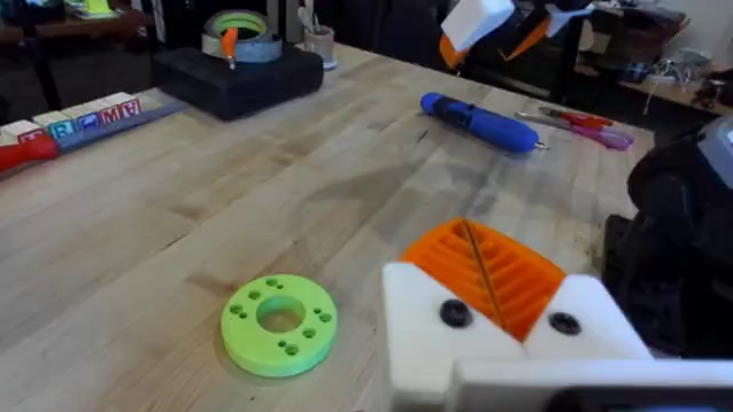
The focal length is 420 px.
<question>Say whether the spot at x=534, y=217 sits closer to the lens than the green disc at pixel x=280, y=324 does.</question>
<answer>No</answer>
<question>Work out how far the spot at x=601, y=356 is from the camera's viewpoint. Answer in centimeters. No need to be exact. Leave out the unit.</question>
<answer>10</answer>
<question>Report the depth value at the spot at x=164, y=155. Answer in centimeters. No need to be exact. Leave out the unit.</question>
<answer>53</answer>
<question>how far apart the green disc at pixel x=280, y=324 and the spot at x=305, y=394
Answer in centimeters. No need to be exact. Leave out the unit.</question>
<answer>6</answer>
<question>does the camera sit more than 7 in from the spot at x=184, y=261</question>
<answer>Yes</answer>
